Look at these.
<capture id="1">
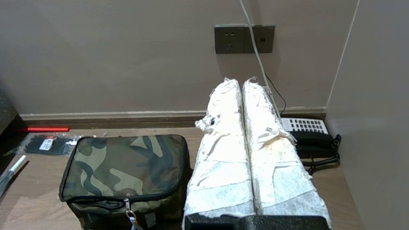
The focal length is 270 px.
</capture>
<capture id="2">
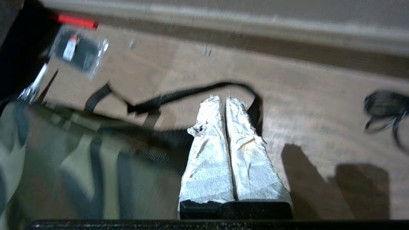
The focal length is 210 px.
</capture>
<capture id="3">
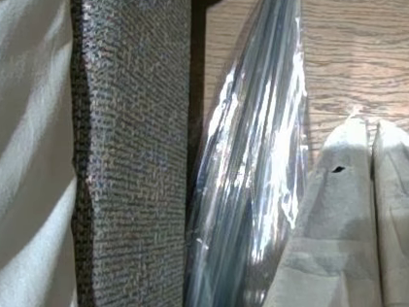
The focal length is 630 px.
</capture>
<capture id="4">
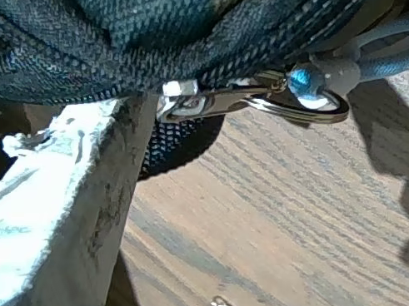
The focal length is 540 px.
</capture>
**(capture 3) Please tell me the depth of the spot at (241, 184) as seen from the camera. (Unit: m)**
0.584 meters.

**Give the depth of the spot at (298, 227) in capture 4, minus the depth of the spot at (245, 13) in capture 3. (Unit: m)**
-0.363 meters.

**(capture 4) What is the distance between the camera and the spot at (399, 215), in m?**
0.247 meters.

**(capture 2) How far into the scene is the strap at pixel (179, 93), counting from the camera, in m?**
0.391 meters.

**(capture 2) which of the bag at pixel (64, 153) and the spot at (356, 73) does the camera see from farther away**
The spot at (356, 73).

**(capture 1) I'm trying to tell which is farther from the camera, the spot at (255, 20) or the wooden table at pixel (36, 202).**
The wooden table at pixel (36, 202).

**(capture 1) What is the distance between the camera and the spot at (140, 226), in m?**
0.701 meters.

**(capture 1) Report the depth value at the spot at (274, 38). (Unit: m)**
0.785 meters.

